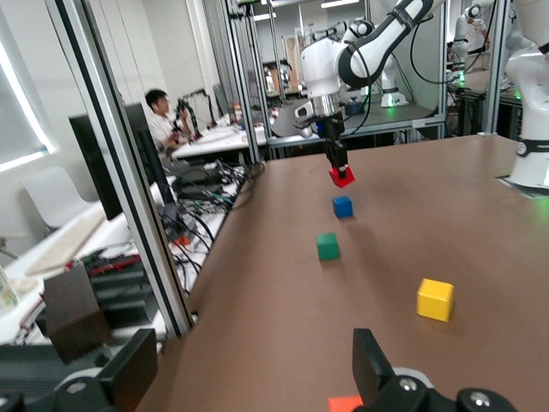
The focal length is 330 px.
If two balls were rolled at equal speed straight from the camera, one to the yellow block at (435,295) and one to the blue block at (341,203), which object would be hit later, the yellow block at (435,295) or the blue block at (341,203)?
The blue block.
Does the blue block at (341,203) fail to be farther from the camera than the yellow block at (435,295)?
No.
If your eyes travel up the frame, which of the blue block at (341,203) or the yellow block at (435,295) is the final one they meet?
The blue block.
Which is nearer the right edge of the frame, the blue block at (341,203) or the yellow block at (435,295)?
The yellow block.
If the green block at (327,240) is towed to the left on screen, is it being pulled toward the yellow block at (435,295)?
No.
